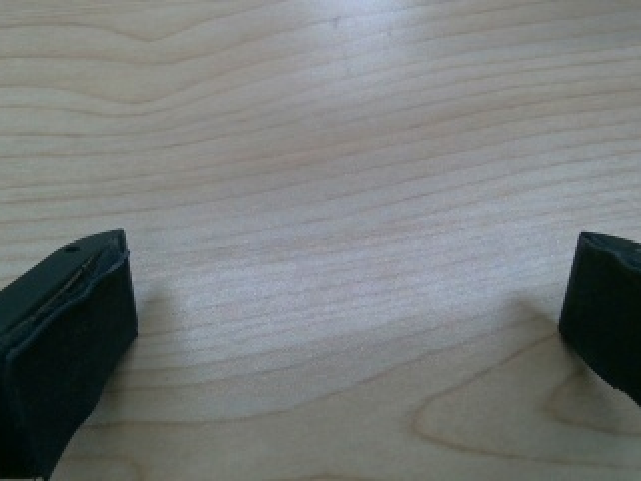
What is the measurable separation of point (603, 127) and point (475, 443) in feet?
0.307

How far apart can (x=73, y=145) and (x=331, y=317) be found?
8.6 cm

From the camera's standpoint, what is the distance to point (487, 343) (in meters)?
0.099

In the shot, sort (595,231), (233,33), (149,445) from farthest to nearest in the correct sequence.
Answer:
1. (233,33)
2. (595,231)
3. (149,445)

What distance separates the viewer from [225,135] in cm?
12.0

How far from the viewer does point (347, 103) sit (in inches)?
4.94

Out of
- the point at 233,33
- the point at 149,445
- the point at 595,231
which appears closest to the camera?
the point at 149,445

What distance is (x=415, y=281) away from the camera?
4.12 inches

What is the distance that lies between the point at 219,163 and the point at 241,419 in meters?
0.065

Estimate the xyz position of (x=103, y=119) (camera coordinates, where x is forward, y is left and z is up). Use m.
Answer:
(0.121, 0.062, 0.035)

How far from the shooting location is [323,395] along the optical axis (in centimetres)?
9.4

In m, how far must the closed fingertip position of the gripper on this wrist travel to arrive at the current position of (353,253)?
0.009

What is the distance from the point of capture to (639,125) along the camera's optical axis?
0.125m

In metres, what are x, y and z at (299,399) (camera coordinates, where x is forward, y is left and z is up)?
(0.093, 0.005, -0.034)

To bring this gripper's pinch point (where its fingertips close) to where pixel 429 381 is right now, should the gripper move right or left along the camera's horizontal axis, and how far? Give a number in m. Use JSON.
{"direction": "right", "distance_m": 0.019}

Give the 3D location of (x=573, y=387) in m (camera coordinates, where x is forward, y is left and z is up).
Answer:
(0.095, -0.054, -0.032)

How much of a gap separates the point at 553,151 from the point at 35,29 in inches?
6.37

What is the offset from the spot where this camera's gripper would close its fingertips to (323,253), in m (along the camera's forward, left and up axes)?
(-0.007, 0.004, 0.004)

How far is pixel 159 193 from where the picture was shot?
0.112 metres

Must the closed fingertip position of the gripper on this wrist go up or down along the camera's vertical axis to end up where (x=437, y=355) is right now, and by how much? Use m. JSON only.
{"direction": "down", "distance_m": 0.018}

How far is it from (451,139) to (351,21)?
52mm

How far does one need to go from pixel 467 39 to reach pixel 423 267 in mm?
78

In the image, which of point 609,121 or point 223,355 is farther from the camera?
point 609,121

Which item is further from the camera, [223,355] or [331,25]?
[331,25]

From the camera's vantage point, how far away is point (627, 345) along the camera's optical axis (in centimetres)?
7.5

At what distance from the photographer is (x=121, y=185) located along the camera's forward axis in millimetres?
113
